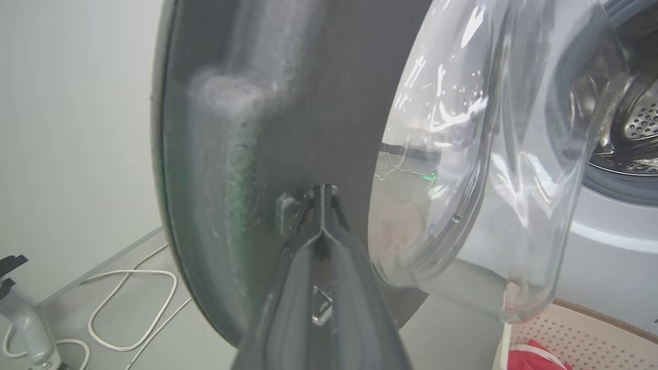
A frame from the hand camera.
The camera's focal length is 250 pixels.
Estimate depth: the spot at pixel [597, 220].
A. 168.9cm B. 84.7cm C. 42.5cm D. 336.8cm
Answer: C
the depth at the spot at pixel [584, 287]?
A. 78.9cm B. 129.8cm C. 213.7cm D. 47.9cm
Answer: D
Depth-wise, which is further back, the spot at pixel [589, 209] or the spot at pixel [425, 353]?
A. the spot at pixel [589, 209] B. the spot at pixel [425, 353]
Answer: B
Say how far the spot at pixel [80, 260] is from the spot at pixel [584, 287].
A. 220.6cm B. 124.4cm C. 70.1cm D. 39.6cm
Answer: B
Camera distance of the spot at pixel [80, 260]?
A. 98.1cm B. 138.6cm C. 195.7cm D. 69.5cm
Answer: D
